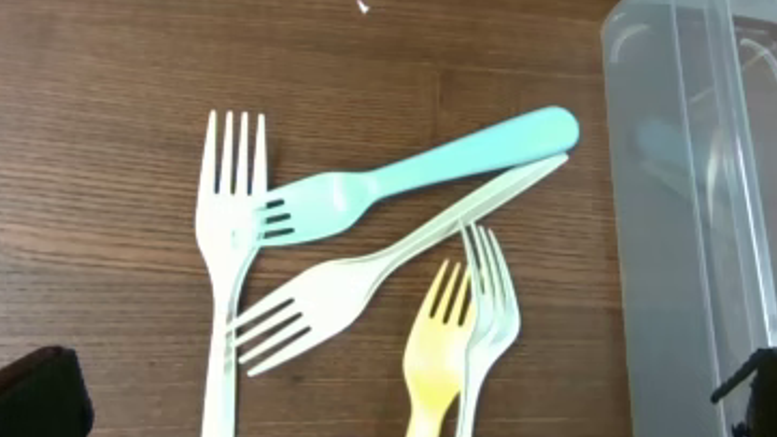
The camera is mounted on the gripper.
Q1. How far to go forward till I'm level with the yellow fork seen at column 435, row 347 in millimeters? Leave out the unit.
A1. 139

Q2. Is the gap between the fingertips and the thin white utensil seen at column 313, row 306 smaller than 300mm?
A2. Yes

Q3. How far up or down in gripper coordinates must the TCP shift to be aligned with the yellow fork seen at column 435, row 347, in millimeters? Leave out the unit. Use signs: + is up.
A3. -123

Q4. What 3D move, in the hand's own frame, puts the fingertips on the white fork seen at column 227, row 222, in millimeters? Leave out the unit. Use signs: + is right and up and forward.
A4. -73, -78, 158

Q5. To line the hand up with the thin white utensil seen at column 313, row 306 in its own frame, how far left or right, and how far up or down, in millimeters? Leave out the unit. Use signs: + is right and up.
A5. -40, -106

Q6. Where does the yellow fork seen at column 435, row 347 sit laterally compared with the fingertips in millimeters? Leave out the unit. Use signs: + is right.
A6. 8

